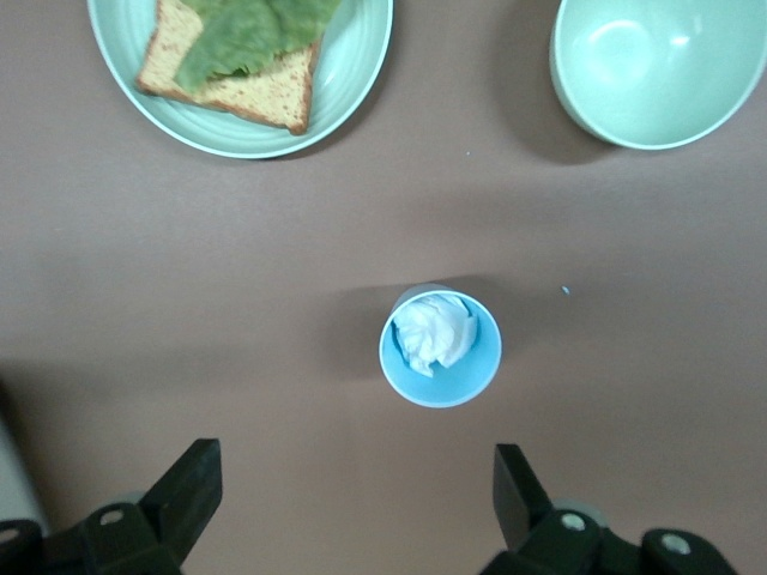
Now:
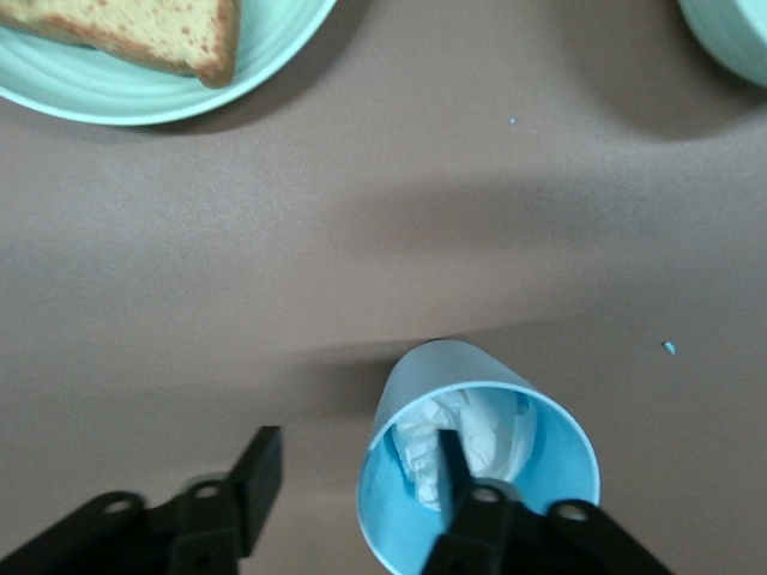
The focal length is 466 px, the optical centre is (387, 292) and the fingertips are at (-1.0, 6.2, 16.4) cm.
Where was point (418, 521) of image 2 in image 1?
[412, 378]
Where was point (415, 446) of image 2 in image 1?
[409, 338]
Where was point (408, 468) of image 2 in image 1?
[405, 351]
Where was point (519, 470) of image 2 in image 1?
[467, 352]
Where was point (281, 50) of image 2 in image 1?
[337, 117]
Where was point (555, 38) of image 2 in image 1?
[493, 106]
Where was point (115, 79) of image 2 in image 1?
[239, 130]
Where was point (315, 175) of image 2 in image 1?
[352, 185]
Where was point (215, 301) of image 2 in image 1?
[290, 259]
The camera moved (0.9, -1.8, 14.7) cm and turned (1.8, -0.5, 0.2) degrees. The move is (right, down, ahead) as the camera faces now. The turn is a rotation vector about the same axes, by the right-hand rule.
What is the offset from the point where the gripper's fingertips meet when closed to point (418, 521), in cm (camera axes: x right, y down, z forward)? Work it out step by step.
Match in image 1: (412, 378)
Lens distortion: small
With the camera's turn undone = (412, 378) rotated by (-1.8, 0.5, -0.2) degrees = (417, 393)
Shift in y = 393 − 521 = -128 px
Pixels from centre = 393 − 292 = 101 px
Depth = (focal length × move down − pixels from centre × move ahead) / shift = (466 × (-1.8) − 101 × 14.7) / (-128) = (-838.8 − 1484.7) / (-128) = -2323.5 / (-128) = 18.2 cm
Right of the camera = (x − centre x) × depth / focal length = (418 − 387) × 18.2 / 466 = 1.2 cm
Down from the camera = (y − centre y) × depth / focal length = (521 − 292) × 18.2 / 466 = 8.9 cm
From the fingertips = (right, down, depth) − fingertips = (1.2, 8.9, 18.2) − (-1.0, 6.2, 16.4) = (2.2, 2.7, 1.8) cm
Would closing now pinch that exact spot? no
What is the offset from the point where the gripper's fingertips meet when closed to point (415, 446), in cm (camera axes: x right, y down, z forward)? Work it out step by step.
Match in image 1: (409, 338)
Lens distortion: small
With the camera's turn undone = (409, 338) rotated by (-1.8, 0.5, -0.2) degrees = (413, 353)
Shift in y = 353 − 446 = -93 px
Pixels from centre = 353 − 292 = 61 px
Depth = (focal length × move down − pixels from centre × move ahead) / shift = (466 × (-1.8) − 61 × 14.7) / (-93) = (-838.8 − 896.7) / (-93) = -1735.5 / (-93) = 18.7 cm
Right of the camera = (x − centre x) × depth / focal length = (415 − 387) × 18.7 / 466 = 1.1 cm
Down from the camera = (y − centre y) × depth / focal length = (446 − 292) × 18.7 / 466 = 6.2 cm
From the fingertips = (right, down, depth) − fingertips = (1.1, 6.2, 18.7) − (-1.0, 6.2, 16.4) = (2.1, 0.0, 2.3) cm
Would closing now pinch that exact spot? no
